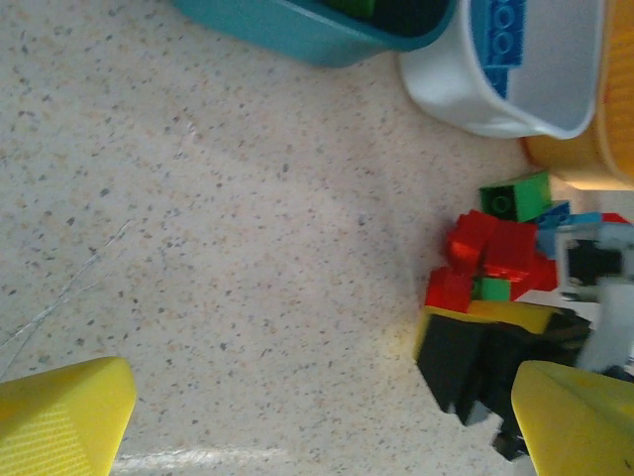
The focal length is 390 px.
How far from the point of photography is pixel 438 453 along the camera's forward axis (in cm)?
30.2

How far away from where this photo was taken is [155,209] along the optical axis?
0.611 ft

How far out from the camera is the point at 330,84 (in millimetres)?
240

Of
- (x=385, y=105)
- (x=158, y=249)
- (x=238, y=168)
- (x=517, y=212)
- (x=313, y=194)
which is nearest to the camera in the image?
(x=158, y=249)

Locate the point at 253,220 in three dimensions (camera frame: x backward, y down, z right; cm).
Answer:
(-21.4, -0.9, -3.5)

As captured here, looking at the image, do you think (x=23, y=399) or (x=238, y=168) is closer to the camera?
(x=23, y=399)

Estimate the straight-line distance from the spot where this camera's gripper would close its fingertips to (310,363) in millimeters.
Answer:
149

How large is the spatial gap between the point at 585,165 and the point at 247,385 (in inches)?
12.60

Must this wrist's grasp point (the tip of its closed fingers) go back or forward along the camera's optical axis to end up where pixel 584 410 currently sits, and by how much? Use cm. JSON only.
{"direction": "back", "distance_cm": 2.4}

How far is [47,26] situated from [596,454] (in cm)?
22.8

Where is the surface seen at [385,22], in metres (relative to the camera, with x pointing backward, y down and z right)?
(-0.227, -0.127, 0.041)

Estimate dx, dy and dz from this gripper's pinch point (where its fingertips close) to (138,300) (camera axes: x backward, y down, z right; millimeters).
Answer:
(-90, -4, -86)

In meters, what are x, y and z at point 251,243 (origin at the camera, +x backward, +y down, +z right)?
(-0.214, 0.003, -0.036)

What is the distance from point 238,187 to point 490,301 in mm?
207

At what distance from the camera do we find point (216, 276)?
0.668 feet

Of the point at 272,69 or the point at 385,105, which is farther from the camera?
the point at 385,105

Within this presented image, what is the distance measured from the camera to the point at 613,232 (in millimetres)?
183

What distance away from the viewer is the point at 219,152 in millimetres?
203

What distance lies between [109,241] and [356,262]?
0.474 ft

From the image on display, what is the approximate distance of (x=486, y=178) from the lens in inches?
12.93

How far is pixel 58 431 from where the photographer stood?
69 mm

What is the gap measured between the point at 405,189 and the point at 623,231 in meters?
0.129

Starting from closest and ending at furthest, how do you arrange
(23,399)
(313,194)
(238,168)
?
1. (23,399)
2. (238,168)
3. (313,194)

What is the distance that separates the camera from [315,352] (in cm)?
23.8

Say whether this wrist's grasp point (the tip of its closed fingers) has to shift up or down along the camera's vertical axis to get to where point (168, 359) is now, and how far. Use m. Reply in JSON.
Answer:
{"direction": "down", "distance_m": 0.026}

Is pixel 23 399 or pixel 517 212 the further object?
pixel 517 212

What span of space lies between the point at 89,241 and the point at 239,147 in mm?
87
